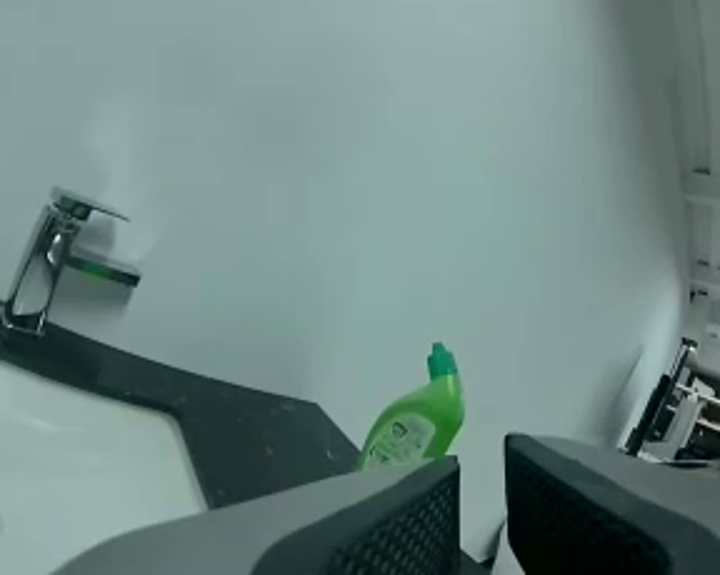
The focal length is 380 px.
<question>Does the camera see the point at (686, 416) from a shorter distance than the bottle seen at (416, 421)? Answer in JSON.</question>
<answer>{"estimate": false}</answer>
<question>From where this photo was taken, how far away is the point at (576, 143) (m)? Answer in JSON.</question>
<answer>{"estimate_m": 1.009}</answer>
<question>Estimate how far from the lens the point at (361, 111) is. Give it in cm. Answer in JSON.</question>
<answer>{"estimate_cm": 63.0}</answer>
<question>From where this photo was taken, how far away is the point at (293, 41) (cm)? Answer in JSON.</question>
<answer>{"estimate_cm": 53.2}</answer>
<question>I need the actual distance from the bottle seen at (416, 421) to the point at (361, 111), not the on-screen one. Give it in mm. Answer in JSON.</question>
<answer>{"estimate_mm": 511}</answer>
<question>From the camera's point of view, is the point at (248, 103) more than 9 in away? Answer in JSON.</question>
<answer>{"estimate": true}</answer>
